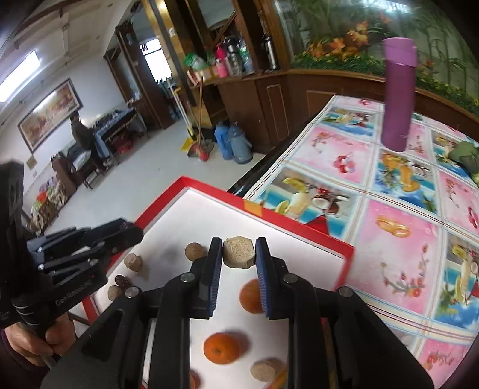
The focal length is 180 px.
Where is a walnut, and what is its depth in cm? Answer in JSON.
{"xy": [195, 250], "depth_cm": 19.4}
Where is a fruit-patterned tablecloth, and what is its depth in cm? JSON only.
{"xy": [389, 227], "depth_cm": 17.0}
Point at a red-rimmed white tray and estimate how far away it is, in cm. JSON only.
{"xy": [299, 227], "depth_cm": 18.2}
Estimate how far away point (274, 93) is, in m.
1.199
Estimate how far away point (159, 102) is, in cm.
299.9
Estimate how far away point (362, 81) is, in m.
0.750
